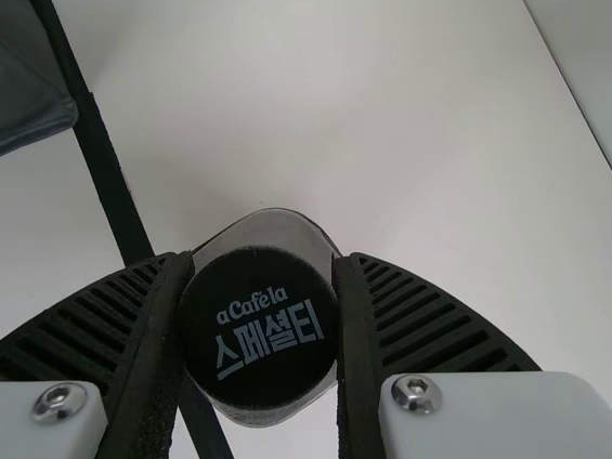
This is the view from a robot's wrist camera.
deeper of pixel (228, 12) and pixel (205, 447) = pixel (228, 12)
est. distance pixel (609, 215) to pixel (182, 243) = 11.1 inches
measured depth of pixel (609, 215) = 11.3 inches
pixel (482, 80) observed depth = 11.6 inches
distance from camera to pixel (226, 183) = 10.6 inches
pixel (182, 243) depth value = 10.3 inches
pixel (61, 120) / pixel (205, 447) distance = 8.6 inches
